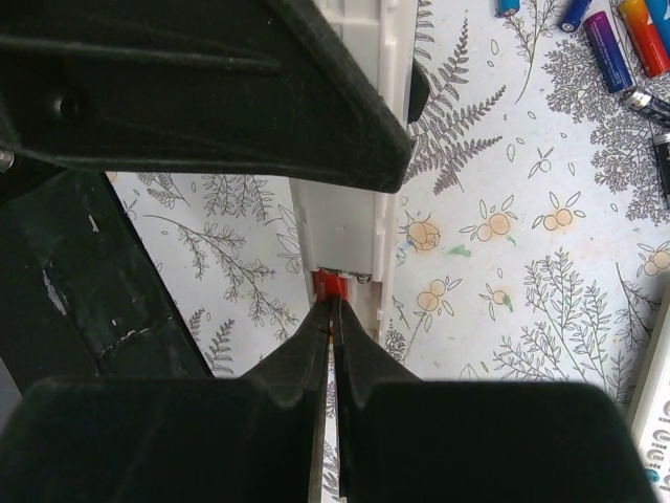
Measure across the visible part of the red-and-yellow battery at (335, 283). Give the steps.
True span ~ 1.1 cm
Opposite edges: (315, 285), (347, 283)
Span in pixels = sqrt((347 - 315)**2 + (285 - 283)**2) = 32 px
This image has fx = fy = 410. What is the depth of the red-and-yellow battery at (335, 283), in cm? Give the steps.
Distance = focal length * true span / span in pixels = 410 * 1.1 / 32 = 14.1 cm
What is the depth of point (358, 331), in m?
0.11
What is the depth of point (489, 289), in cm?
24.1
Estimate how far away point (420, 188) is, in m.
0.24
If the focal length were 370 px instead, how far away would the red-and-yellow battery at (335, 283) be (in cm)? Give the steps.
Distance = focal length * true span / span in pixels = 370 * 1.1 / 32 = 12.7 cm
